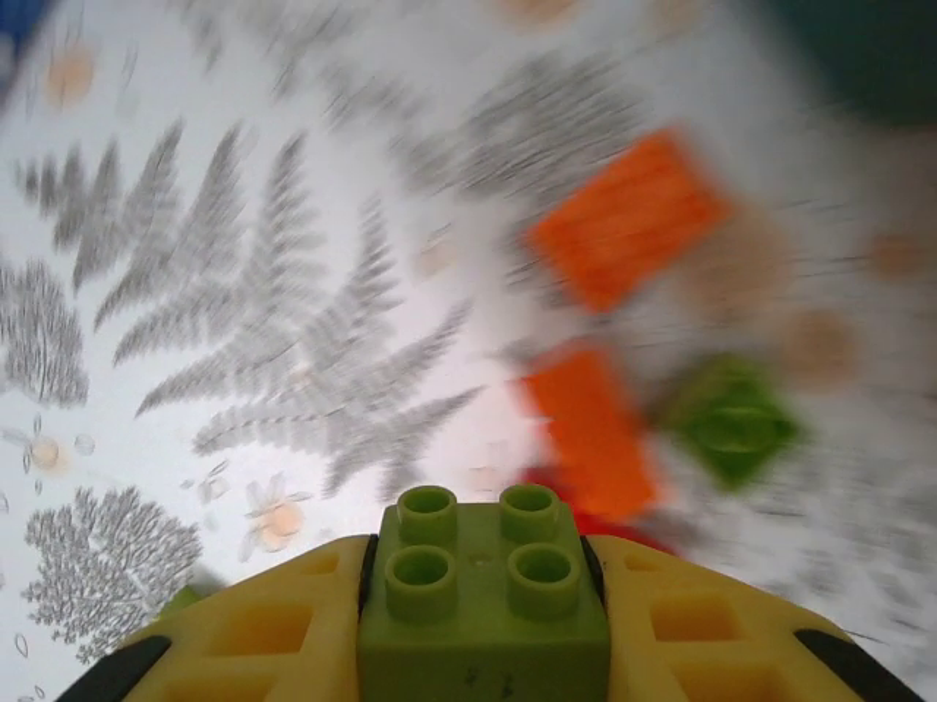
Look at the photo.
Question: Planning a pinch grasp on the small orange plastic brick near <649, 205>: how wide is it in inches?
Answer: 1.2 inches

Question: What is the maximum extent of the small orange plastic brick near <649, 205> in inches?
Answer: 1.9 inches

